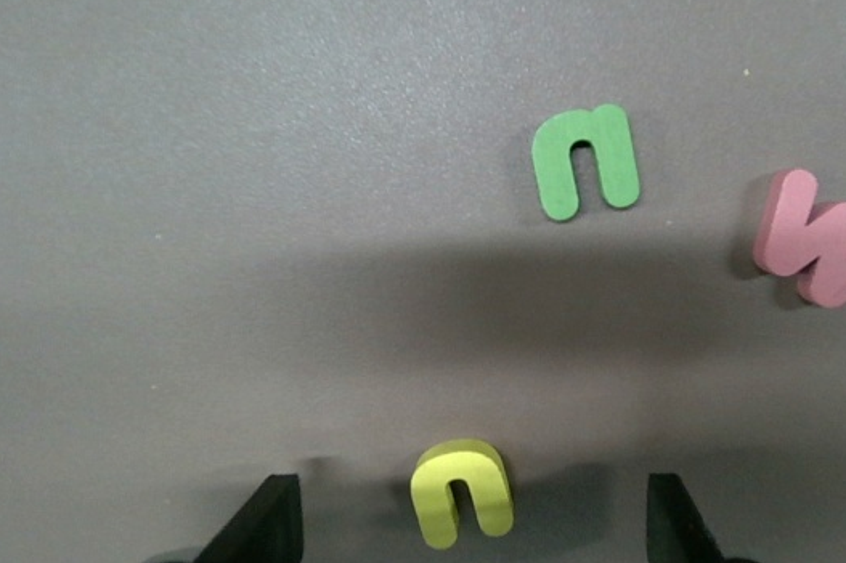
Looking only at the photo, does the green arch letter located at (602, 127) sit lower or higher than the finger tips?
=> In the photo, the green arch letter located at (602, 127) appears higher than the finger tips.
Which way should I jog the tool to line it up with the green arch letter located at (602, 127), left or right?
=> Right, no doubt.
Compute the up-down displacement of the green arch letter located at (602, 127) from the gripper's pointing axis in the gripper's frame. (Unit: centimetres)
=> Just 9.3 cm up.
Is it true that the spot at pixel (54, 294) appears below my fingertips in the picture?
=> No.
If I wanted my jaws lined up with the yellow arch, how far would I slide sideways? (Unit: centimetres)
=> For the yellow arch: 0.1 cm to the left.
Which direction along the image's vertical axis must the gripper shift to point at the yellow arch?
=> Up, in the camera frame.
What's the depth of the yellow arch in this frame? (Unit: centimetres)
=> Somewhere near 15.4 cm.
